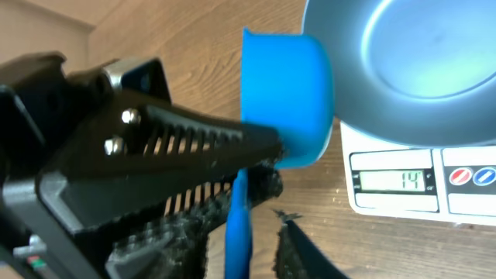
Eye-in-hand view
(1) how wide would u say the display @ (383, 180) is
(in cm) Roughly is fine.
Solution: 2 cm
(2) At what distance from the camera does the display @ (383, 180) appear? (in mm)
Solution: 234 mm
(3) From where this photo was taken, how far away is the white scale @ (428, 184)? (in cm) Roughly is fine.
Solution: 21 cm
